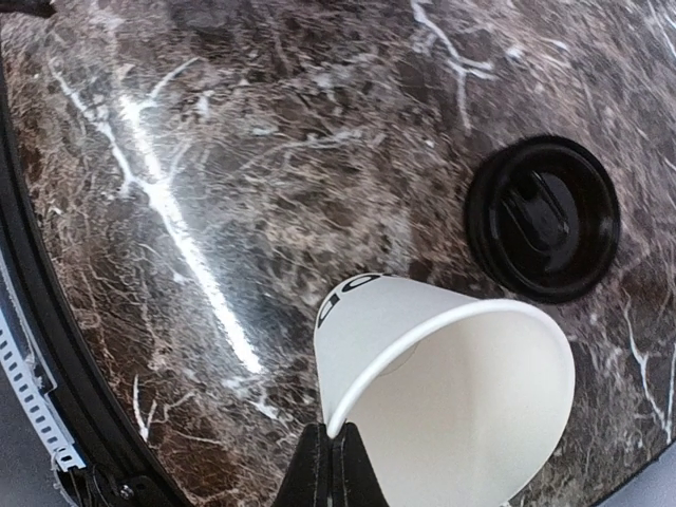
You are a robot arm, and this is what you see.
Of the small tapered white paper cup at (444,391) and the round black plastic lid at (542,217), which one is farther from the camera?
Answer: the round black plastic lid
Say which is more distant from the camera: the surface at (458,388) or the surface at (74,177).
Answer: the surface at (74,177)
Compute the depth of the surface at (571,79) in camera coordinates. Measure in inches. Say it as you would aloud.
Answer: eight inches
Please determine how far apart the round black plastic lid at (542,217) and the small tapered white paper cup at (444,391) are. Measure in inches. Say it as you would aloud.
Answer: four inches
